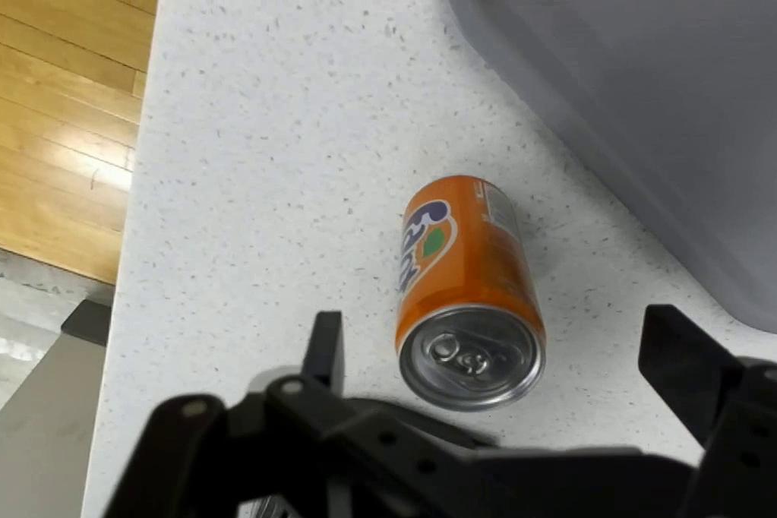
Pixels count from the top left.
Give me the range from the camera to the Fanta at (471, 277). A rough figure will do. 20 cm
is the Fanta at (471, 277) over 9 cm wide nope
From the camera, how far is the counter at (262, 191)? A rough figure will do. 29 cm
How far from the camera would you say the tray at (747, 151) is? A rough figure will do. 26 cm
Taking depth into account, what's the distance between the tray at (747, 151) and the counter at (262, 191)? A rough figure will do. 23 cm
